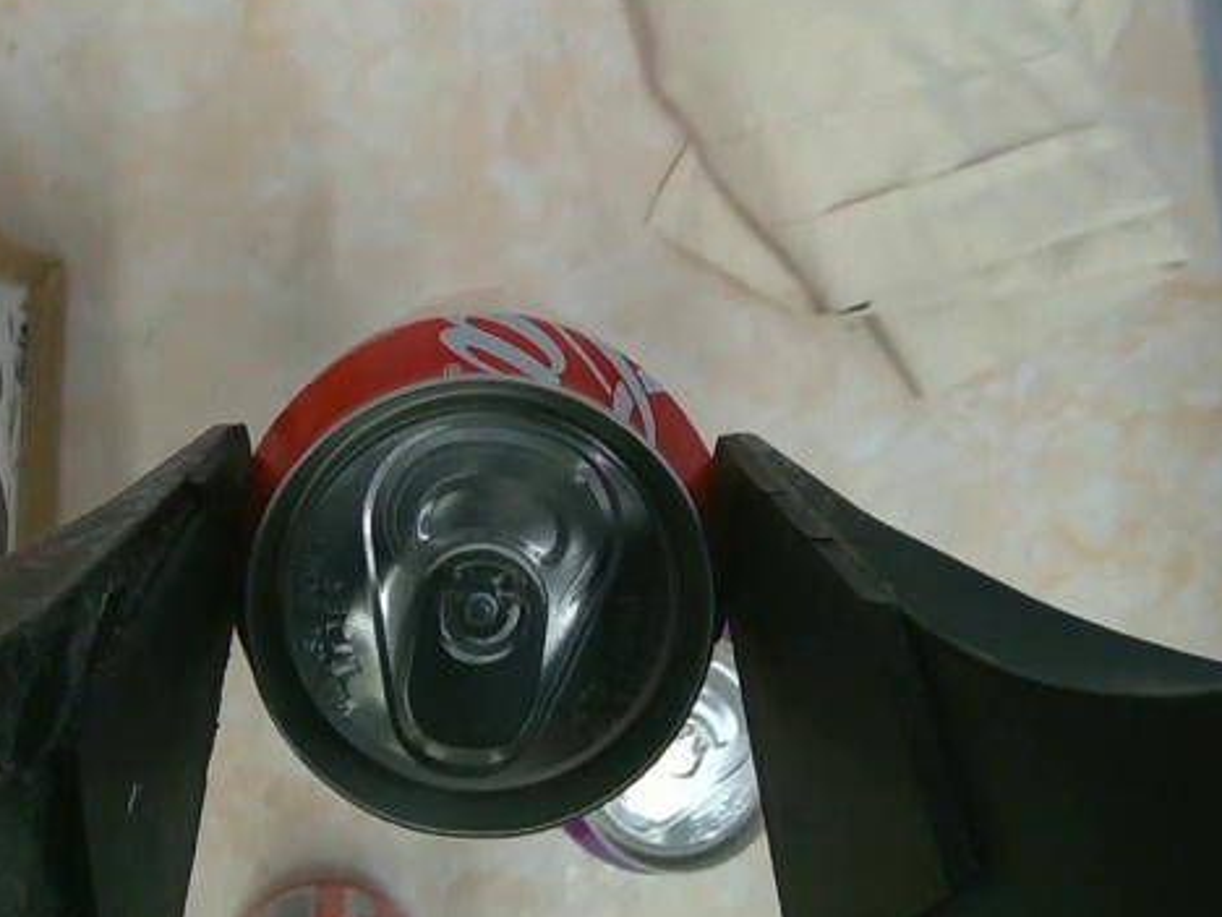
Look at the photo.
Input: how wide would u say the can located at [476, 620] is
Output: 53mm
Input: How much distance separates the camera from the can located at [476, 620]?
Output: 115mm
